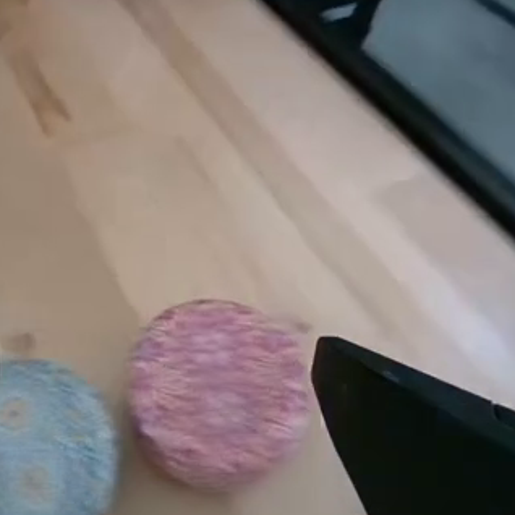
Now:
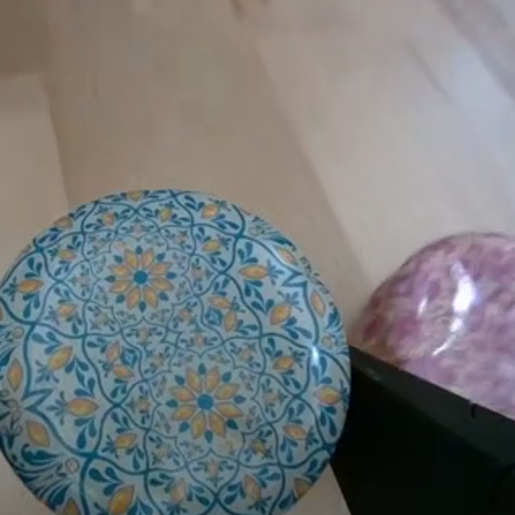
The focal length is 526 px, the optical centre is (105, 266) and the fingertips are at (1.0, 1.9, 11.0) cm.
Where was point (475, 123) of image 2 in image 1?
[230, 201]
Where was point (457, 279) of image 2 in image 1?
[176, 338]
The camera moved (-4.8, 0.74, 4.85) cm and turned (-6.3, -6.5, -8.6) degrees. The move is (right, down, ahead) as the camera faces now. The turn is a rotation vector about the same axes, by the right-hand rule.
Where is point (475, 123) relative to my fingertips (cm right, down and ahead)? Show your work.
Match in image 1: (230, 201)
Lens distortion: small
Without the rotation = (230, 201) rotated by (6.3, 6.5, 8.6) degrees = (311, 163)
Parallax in x = 311 − 475 = -164 px
Pixels from centre = 311 − 105 = 206 px
Depth = (focal length × move right − pixels from centre × move ahead) / parallax = (526 × (-4.8) − 206 × 4.85) / (-164) = (-2524.8 − 999.1) / (-164) = -3523.9 / (-164) = 21.5 cm
Right of the camera ≈ 15.3 cm
Down from the camera ≈ -5.9 cm
Offset = (right, down, depth) − fingertips = (15.3, -5.9, 21.5) − (1.0, 1.9, 11.0) = (14.3, -7.8, 10.5) cm
Between the fingers? no
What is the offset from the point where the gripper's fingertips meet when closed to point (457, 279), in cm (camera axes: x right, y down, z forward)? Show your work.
Match in image 1: (176, 338)
Lens distortion: small
Without the rotation = (176, 338) rotated by (6.3, 6.5, 8.6) degrees = (229, 295)
Parallax in x = 229 − 457 = -228 px
Pixels from centre = 229 − 105 = 124 px
Depth = (focal length × move right − pixels from centre × move ahead) / parallax = (526 × (-4.8) − 124 × 4.85) / (-228) = (-2524.8 − 601.4) / (-228) = -3126.2 / (-228) = 13.7 cm
Right of the camera = (x − centre x) × depth / focal length = (457 − 105) × 13.7 / 526 = 9.2 cm
Down from the camera = (y − centre y) × depth / focal length = (279 − 266) × 13.7 / 526 = 0.3 cm
Offset = (right, down, depth) − fingertips = (9.2, 0.3, 13.7) − (1.0, 1.9, 11.0) = (8.2, -1.6, 2.7) cm
Between the fingers? no
